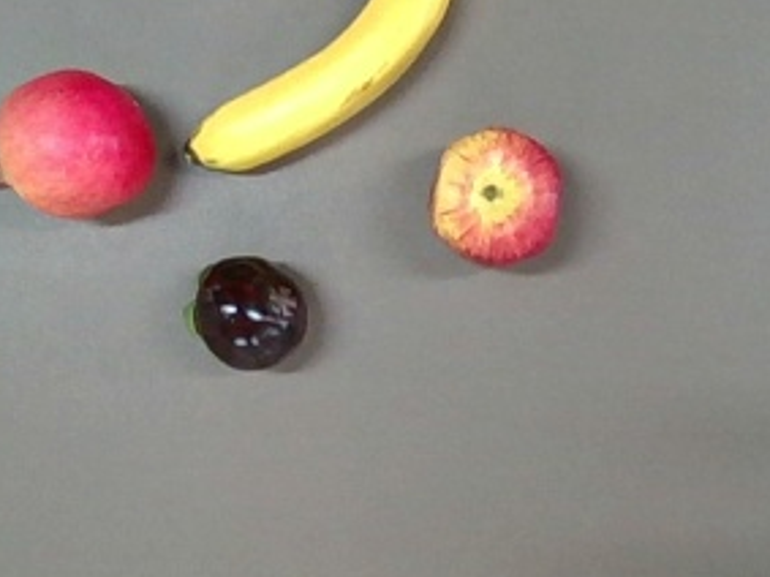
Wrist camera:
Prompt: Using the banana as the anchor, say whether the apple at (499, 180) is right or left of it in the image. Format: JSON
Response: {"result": "right"}

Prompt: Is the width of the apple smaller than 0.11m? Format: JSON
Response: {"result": true}

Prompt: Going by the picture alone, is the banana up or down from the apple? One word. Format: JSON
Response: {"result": "up"}

